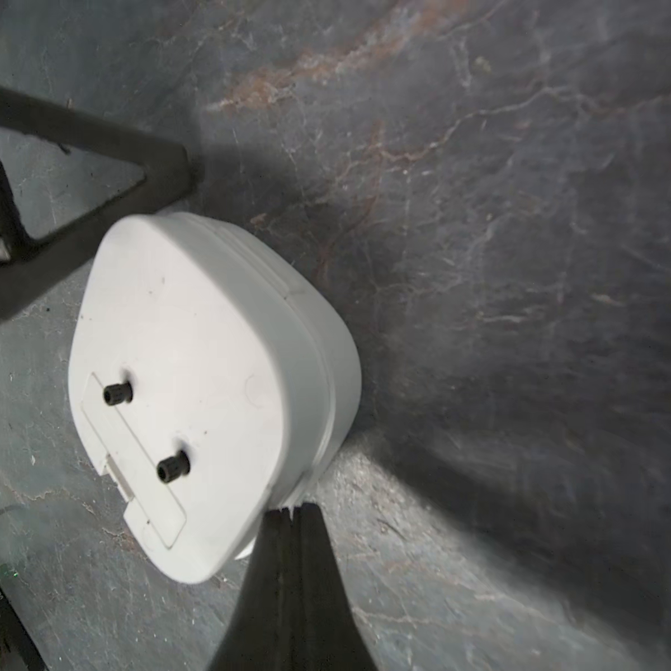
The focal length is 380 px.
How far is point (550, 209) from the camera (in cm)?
8.3
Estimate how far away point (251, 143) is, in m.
0.129
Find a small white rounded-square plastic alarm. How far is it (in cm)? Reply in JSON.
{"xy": [204, 383], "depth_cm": 8.6}
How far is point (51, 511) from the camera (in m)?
0.259
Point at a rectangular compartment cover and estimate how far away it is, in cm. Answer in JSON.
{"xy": [140, 464], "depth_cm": 10.5}
